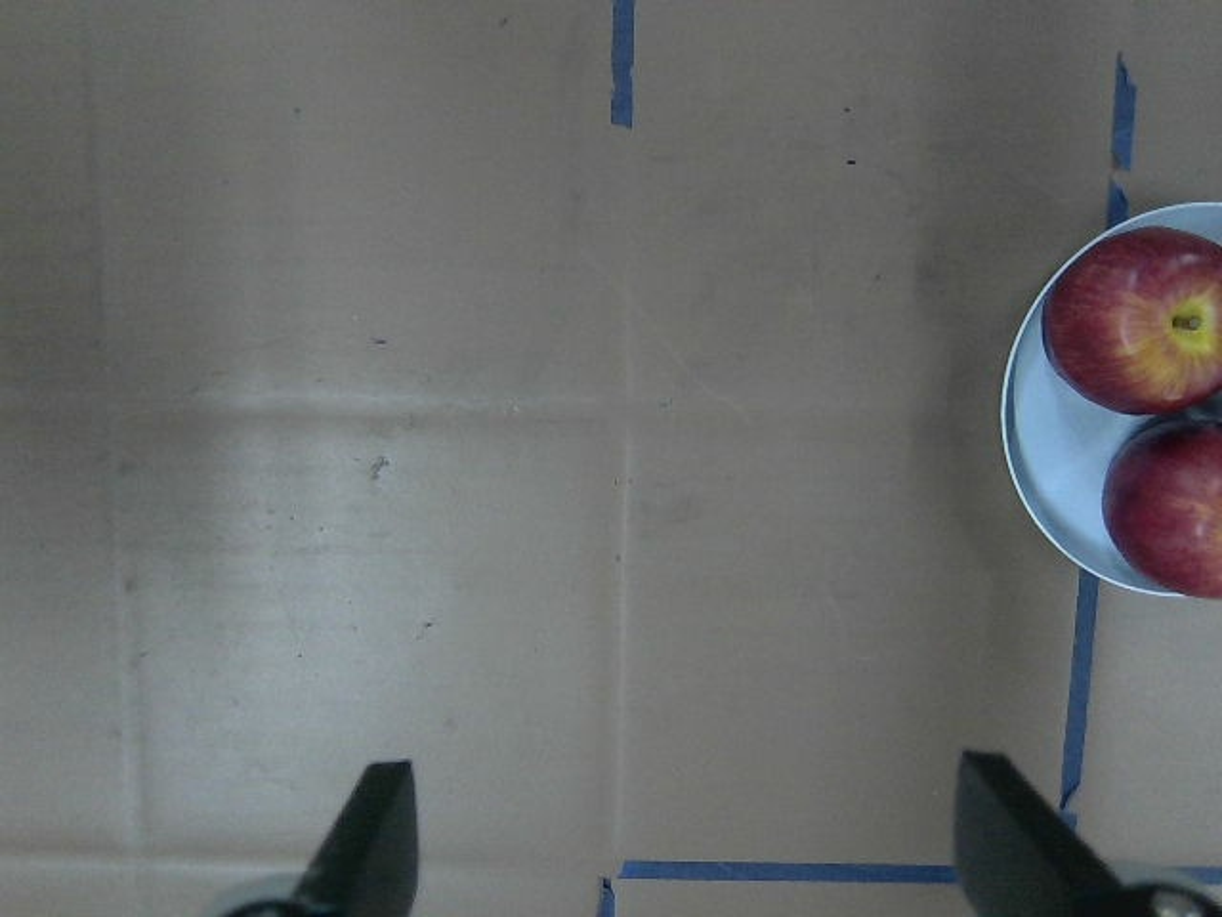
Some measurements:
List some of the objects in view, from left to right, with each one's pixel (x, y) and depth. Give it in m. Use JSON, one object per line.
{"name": "white bowl", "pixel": [1058, 444], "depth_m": 0.418}
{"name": "red apple", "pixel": [1135, 323], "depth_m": 0.351}
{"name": "red apple", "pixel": [1163, 488], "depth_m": 0.377}

